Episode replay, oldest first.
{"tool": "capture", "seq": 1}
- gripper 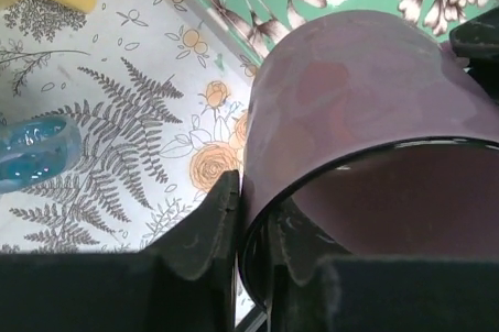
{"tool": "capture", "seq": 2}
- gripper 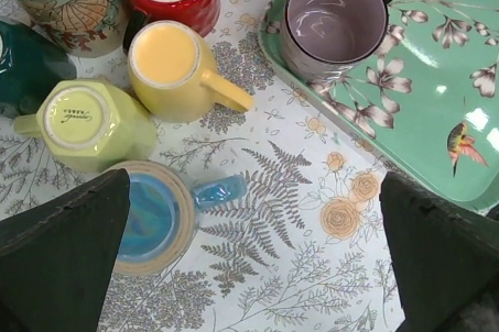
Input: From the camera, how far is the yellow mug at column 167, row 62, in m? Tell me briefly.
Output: About 0.337 m.
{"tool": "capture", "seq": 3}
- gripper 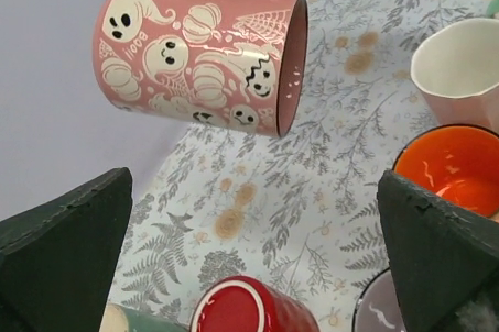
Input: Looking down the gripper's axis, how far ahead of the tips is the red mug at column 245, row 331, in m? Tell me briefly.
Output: Roughly 0.011 m.
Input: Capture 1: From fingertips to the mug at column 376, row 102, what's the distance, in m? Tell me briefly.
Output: My estimate: 0.059 m.
